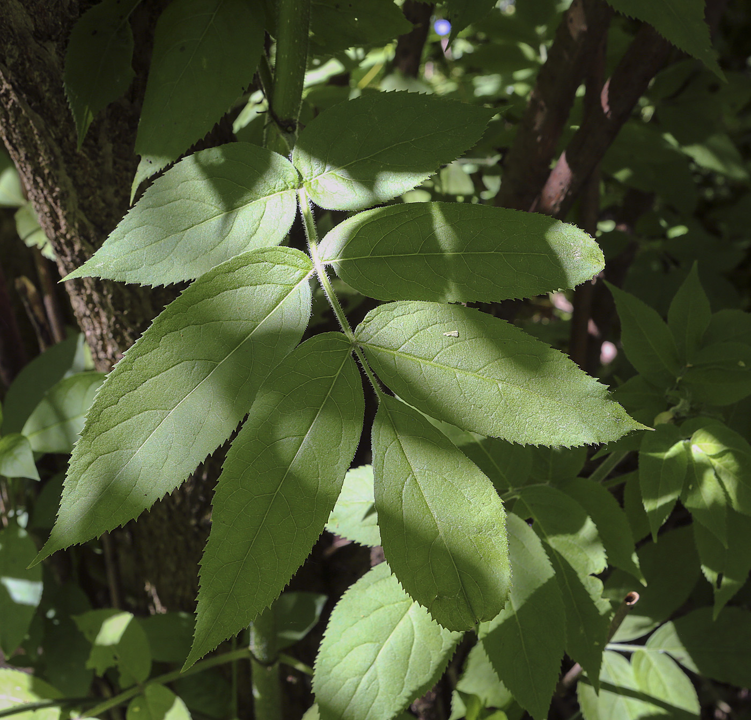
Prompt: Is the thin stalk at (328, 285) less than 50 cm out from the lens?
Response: Yes

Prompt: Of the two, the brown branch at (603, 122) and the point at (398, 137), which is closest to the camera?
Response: The point at (398, 137)

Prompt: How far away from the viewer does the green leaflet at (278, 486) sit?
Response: Roughly 26.8 cm

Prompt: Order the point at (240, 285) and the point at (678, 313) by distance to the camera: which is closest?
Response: The point at (240, 285)

